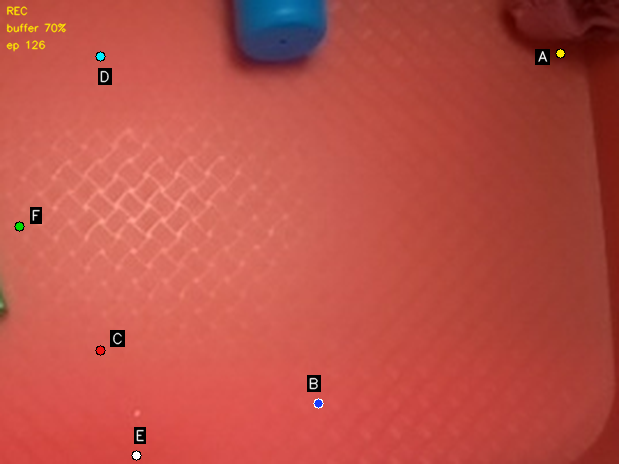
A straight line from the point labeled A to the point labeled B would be 177 mm long.
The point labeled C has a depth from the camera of 276 mm.
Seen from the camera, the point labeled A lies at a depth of 347 mm.
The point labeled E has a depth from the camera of 270 mm.
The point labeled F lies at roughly 279 mm from the camera.
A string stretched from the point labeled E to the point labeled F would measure 99 mm.
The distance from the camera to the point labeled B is 291 mm.
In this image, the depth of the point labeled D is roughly 301 mm.
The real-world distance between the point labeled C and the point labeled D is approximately 116 mm.
